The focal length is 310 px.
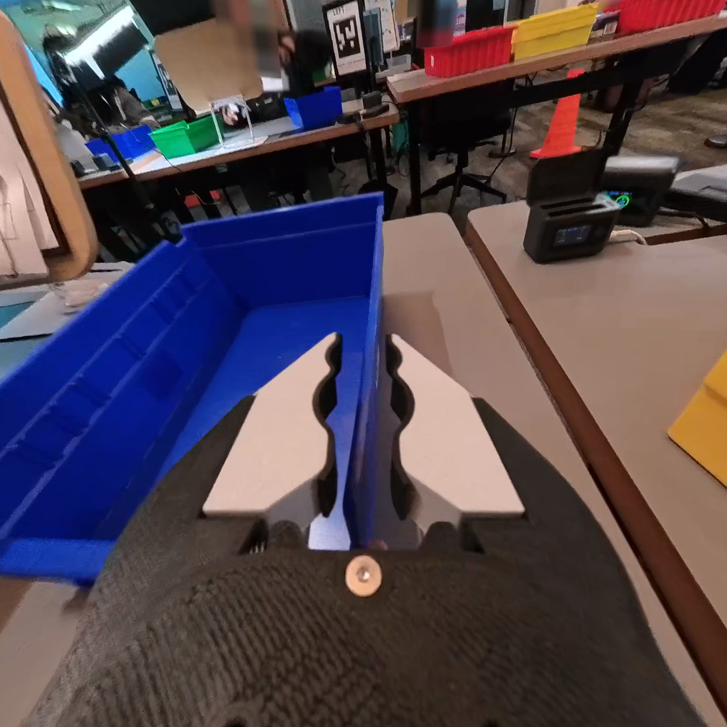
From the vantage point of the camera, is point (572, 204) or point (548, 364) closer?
point (548, 364)

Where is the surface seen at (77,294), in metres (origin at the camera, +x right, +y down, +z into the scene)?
(-0.439, -0.106, 0.469)

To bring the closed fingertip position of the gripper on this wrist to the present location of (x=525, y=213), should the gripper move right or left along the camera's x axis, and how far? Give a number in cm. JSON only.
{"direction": "right", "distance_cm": 23.0}

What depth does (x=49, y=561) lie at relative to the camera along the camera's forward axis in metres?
0.146

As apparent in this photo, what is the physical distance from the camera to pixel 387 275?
0.374 meters

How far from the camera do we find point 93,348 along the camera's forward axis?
21.6 cm

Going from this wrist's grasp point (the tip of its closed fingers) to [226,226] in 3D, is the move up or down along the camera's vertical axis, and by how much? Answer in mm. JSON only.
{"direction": "up", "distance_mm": 121}

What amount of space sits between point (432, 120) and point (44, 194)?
1.463 m

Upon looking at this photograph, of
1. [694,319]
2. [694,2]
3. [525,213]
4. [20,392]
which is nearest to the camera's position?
[20,392]

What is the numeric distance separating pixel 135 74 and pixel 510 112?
3825 mm

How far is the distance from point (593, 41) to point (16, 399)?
1.925 m

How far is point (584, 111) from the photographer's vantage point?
11.100ft

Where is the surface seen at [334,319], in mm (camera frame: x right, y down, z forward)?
(-30, -46, 324)

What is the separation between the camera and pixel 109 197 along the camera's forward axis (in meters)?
1.524

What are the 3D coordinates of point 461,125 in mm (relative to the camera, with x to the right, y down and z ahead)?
(559, -1364, 1748)

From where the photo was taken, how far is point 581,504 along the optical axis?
6.4cm

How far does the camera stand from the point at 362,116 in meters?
1.257

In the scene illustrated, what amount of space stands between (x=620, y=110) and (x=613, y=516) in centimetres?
214.3

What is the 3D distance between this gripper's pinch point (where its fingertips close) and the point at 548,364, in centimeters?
19.1

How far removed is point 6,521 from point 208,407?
0.127 m

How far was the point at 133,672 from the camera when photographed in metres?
0.040

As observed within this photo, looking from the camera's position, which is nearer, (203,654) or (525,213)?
(203,654)

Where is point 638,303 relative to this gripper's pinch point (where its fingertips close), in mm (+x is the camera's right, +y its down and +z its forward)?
(250, -40, 124)

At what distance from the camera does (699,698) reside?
119mm

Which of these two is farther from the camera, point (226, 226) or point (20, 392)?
point (226, 226)

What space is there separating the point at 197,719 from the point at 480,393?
22.6cm

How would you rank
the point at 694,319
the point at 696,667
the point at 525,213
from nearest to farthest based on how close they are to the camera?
the point at 696,667 < the point at 694,319 < the point at 525,213
